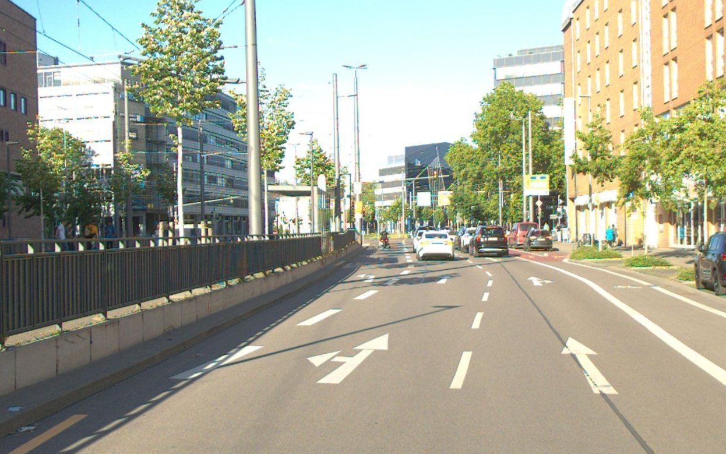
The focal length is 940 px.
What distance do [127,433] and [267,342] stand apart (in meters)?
6.50

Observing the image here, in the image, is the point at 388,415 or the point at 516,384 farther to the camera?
the point at 516,384

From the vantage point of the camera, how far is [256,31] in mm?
23695

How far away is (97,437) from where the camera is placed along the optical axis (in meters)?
7.45

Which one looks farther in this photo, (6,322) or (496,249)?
(496,249)

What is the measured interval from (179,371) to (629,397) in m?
5.17

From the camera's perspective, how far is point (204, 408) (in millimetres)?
8889

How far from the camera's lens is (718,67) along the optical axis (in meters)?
47.7

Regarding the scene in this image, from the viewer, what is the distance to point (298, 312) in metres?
19.1

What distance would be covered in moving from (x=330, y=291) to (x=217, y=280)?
7.88m

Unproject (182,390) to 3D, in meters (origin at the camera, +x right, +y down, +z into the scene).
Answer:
(-1.88, 1.63, 9.82)

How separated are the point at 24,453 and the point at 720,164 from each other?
87.4 feet

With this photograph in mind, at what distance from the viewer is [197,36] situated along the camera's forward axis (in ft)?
58.3

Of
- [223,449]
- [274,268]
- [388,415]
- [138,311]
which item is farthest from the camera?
[274,268]

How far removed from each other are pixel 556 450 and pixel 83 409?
435cm

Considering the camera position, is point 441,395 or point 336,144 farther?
point 336,144

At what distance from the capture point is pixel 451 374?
1131cm

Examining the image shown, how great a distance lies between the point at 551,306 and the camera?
20609 millimetres

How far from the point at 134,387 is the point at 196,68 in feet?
29.8

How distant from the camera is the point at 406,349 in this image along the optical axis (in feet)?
43.7

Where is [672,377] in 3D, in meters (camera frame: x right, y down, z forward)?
(3.63, 1.69, 10.96)

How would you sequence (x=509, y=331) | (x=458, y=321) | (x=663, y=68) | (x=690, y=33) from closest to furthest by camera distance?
1. (x=509, y=331)
2. (x=458, y=321)
3. (x=690, y=33)
4. (x=663, y=68)

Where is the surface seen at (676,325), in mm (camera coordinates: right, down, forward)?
(5692, 1702, 17020)
